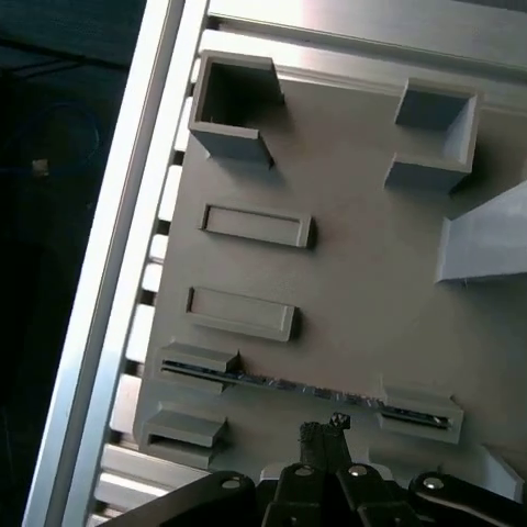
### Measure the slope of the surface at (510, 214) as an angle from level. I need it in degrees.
87

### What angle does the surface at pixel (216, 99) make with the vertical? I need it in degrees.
10

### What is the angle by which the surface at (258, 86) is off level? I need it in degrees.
89

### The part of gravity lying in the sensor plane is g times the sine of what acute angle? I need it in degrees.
10

